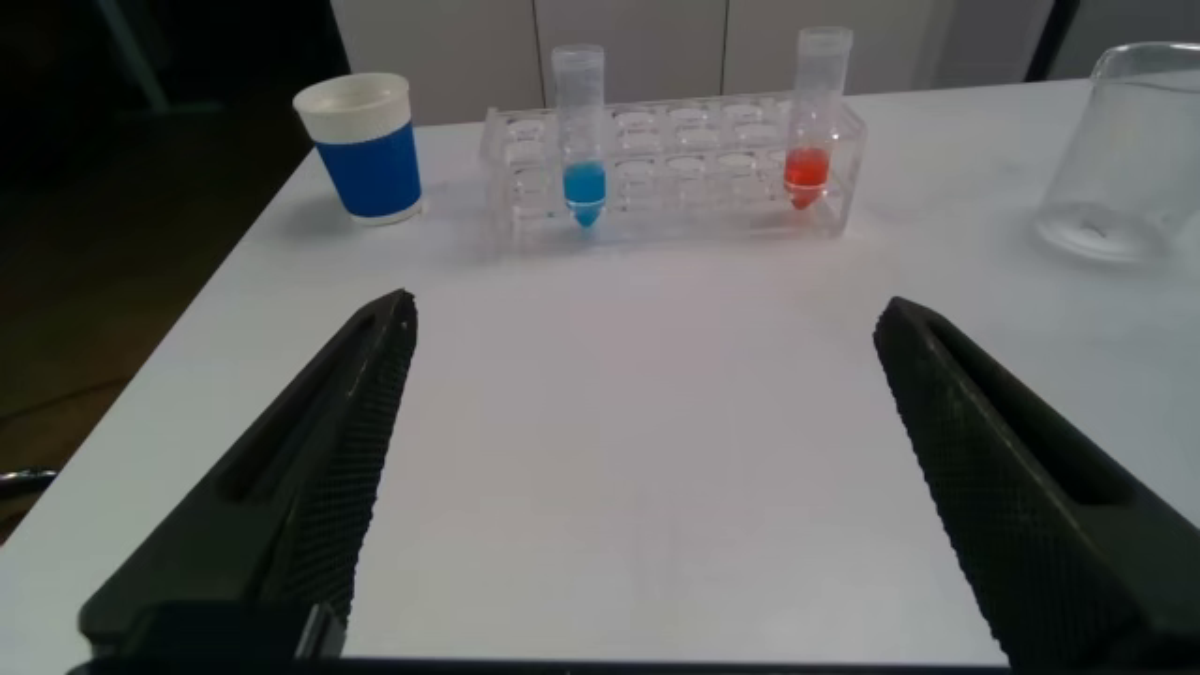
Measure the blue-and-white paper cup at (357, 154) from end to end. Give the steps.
True size ≈ 10.9 cm
Edges: (348, 75), (366, 224)
Size in pixels = √((366 − 348)² + (224 − 75)²) = 150 px
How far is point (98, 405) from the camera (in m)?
1.48
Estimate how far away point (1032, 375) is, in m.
0.30
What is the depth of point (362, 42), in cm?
109.3
